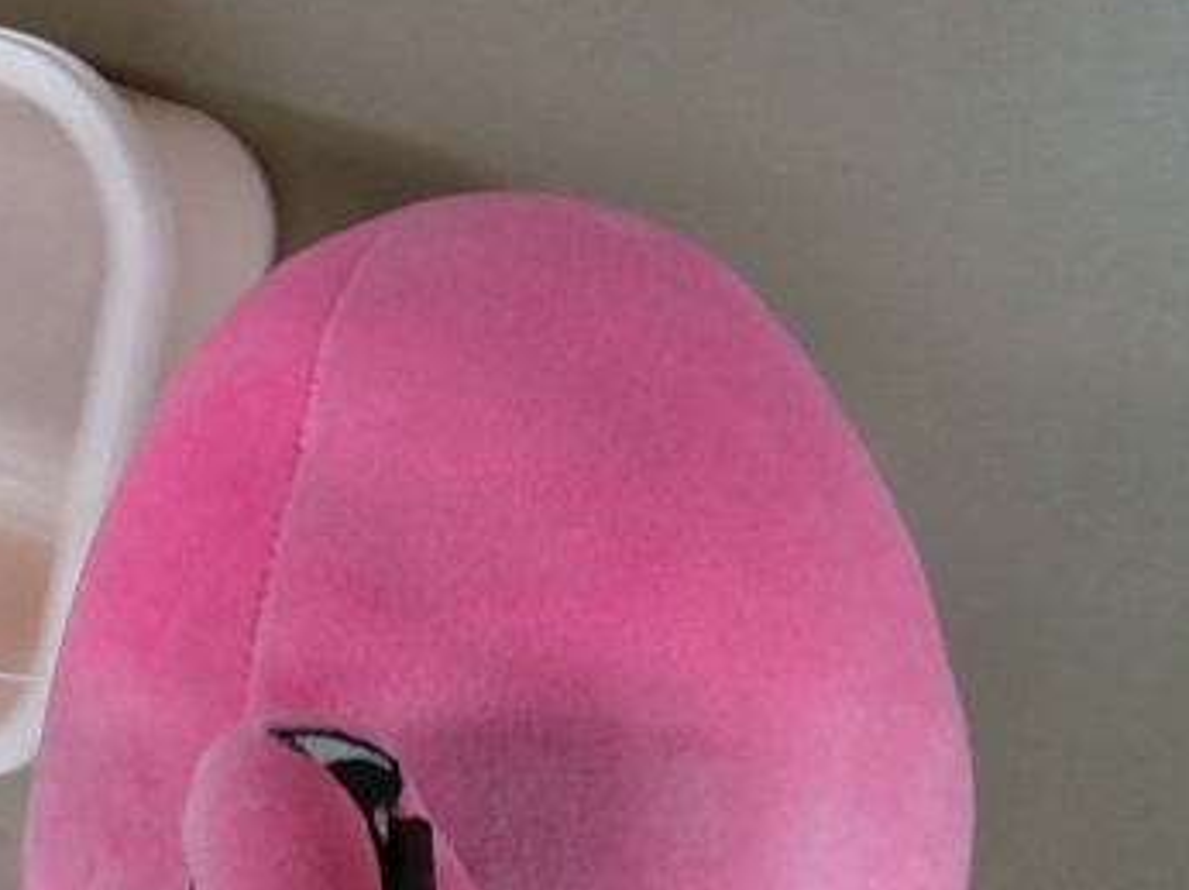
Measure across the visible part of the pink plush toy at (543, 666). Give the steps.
Physical size ~ 13.0 cm
Endpoints: (32, 796), (918, 572)
Apparent size = sqrt((918 - 32)**2 + (796 - 572)**2) = 914 px
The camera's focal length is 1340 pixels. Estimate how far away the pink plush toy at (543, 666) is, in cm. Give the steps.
Depth = focal length * physical size / apparent size = 1340 * 13.0 / 914 = 19.1 cm
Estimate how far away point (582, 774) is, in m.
0.17
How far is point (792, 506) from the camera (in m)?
0.18
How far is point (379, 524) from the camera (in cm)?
17.8
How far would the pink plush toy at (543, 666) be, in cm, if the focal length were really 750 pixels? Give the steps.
Depth = focal length * physical size / apparent size = 750 * 13.0 / 914 = 10.7 cm
